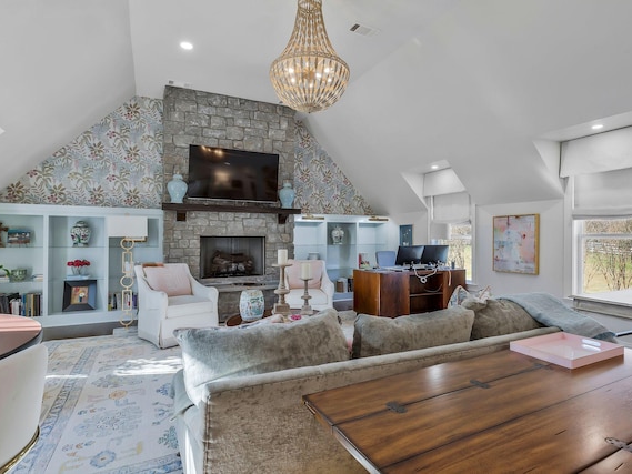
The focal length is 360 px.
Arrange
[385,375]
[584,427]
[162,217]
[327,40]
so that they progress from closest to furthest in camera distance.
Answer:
[584,427]
[385,375]
[327,40]
[162,217]

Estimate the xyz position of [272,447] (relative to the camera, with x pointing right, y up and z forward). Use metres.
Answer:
(-0.14, -0.70, 1.17)

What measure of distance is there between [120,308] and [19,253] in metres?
1.38

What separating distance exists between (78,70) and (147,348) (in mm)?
2820

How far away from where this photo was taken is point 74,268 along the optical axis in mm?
4632

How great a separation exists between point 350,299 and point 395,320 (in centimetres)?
482

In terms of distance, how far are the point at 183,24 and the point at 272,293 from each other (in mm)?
3470

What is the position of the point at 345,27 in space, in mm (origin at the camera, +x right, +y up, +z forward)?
(283, 1992, 3377)

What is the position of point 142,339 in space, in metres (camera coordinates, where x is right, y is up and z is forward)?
(-1.97, -1.16, 4.00)

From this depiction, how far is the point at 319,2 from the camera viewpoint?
2689 millimetres

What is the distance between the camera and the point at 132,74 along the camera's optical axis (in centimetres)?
435

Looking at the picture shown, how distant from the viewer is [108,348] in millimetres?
3684

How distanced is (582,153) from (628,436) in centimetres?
405

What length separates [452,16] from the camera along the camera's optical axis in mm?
3230

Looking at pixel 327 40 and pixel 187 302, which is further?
pixel 187 302

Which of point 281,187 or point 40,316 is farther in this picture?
point 281,187

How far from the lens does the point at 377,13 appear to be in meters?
3.17

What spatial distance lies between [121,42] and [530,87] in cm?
402

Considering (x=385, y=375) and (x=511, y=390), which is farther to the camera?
(x=385, y=375)

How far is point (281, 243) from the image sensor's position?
219 inches

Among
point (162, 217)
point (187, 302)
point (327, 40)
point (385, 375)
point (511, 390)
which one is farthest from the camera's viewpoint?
point (162, 217)

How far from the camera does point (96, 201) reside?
191 inches

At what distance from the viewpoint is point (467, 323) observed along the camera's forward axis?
1.67m
